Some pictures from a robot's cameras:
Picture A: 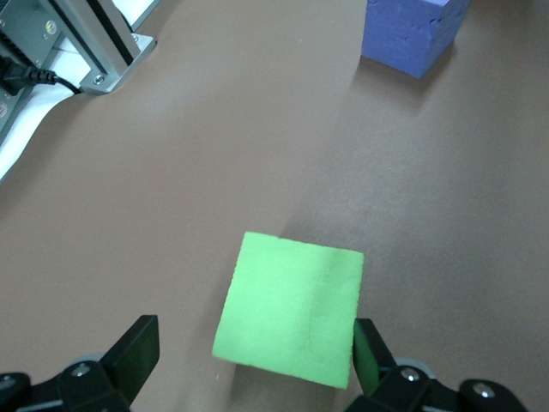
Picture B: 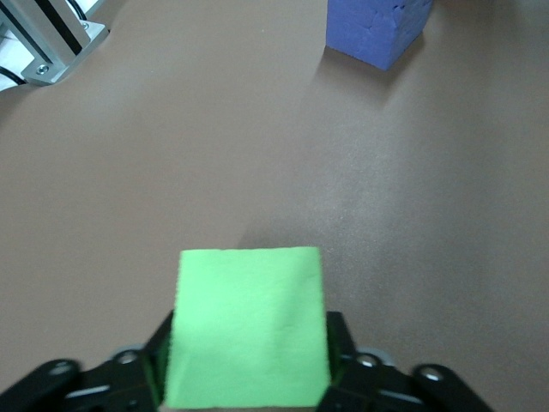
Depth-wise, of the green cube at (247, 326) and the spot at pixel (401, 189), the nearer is the green cube at (247, 326).
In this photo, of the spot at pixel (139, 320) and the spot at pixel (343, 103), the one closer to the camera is the spot at pixel (139, 320).
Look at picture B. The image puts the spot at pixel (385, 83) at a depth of 0.257 m.
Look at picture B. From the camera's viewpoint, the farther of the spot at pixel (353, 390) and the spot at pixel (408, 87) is the spot at pixel (408, 87).
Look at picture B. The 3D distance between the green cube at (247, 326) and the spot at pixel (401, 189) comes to 0.139 m.
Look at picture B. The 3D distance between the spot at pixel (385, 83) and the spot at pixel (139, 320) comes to 0.241 m.
